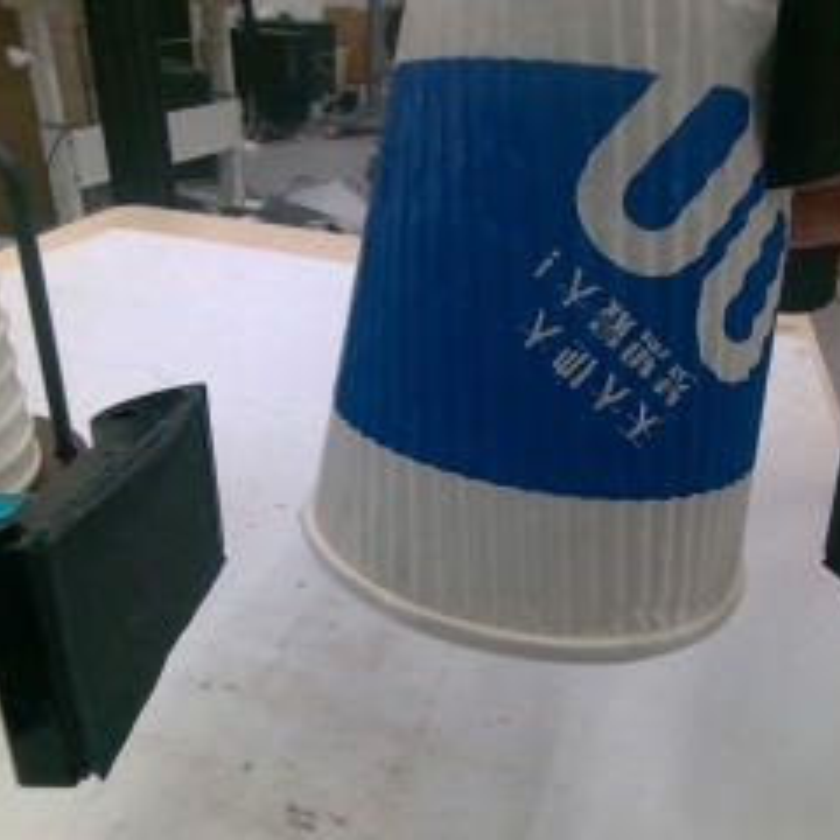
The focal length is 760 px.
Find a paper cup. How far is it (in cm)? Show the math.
Location: (523, 512)
Edges: (359, 291), (769, 344)
Size in the image = sqrt((769 - 359)**2 + (344 - 291)**2) = 413 px
Physical size ~ 5.9 cm
Distance from the camera = focal length * physical size / size in the image = 760 * 5.9 / 413 = 10.9 cm
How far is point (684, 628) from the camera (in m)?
0.109
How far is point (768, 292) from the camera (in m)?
0.105
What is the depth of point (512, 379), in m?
0.098
